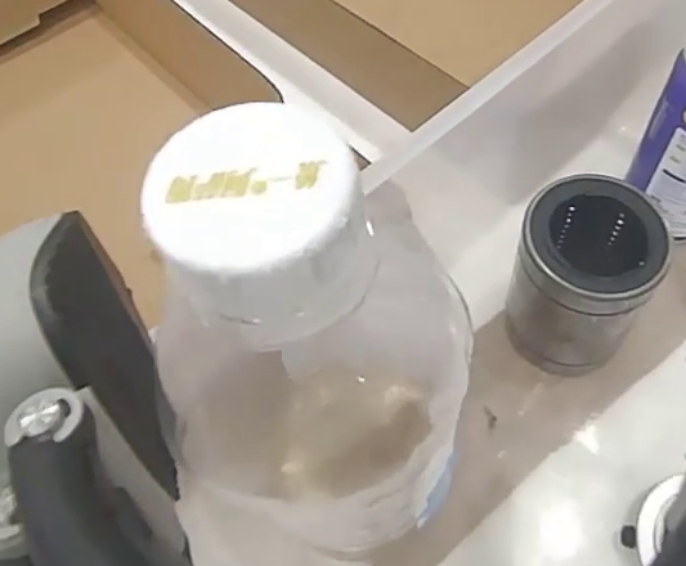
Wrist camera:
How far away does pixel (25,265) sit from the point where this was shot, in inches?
Close to 4.2 inches.

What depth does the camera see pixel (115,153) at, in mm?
Pixel (115,153) sits about 335 millimetres away.

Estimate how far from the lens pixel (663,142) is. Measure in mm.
Approximately 226 millimetres.

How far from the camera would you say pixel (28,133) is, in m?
Its depth is about 0.349 metres.

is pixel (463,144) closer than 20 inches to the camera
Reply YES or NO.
YES

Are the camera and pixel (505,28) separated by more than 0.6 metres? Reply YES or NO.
NO

